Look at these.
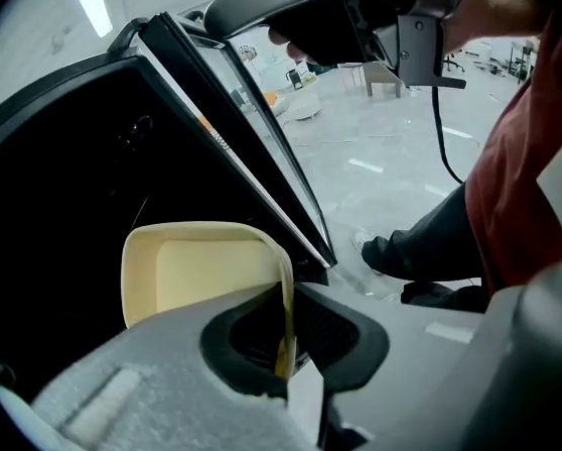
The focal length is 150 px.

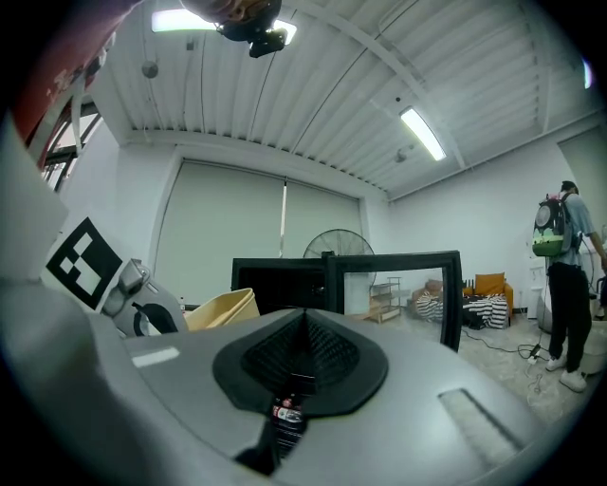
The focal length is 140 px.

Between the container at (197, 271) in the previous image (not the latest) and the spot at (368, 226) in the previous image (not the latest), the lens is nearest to the container at (197, 271) in the previous image (not the latest).
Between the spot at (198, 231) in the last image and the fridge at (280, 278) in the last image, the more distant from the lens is the spot at (198, 231) in the last image.
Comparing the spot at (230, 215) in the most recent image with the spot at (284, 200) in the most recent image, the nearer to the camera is the spot at (230, 215) in the most recent image.
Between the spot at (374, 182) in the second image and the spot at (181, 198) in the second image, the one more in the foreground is the spot at (181, 198) in the second image.
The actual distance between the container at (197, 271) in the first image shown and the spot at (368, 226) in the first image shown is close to 95.4 centimetres.
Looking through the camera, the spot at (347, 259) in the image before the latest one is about 84.1 centimetres away.
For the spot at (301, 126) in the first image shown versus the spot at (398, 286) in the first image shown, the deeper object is the spot at (301, 126) in the first image shown.
